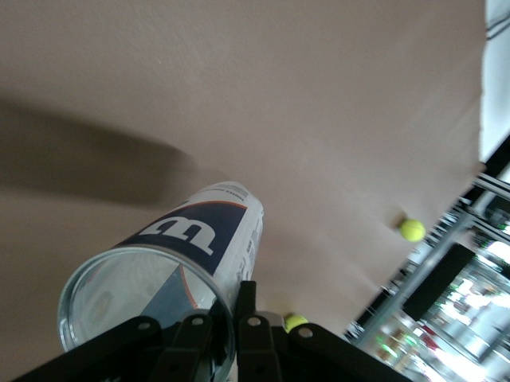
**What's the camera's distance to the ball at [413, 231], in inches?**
about 35.2 in

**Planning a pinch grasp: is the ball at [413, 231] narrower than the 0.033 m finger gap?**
no

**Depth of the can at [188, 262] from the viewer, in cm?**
about 12.4 cm

